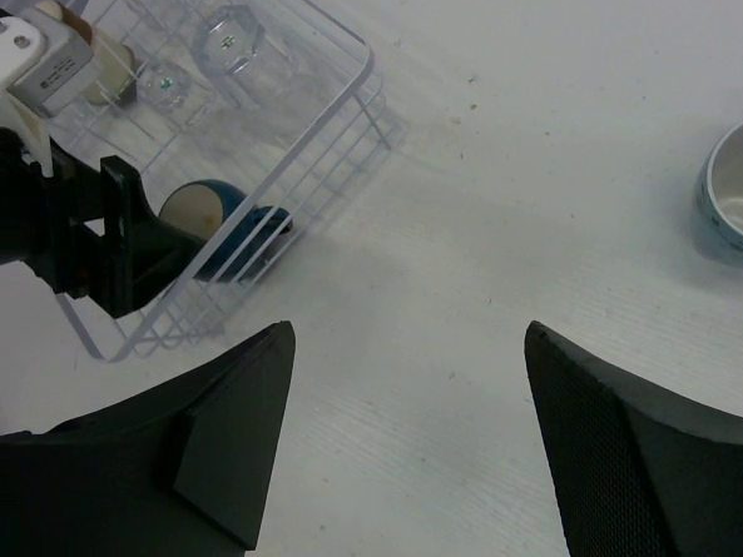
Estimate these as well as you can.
Q1. What distance lies between the cup seen at (198, 207) and the tips of the gripper?
A1. ~0.300 m.

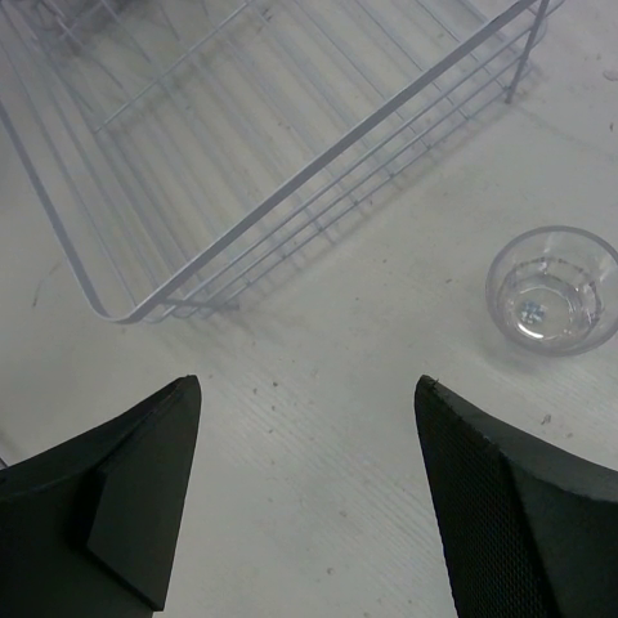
Q2. What distance lies between the rack seen at (200, 140) and the tips of the gripper?
A2. ~0.313 m.

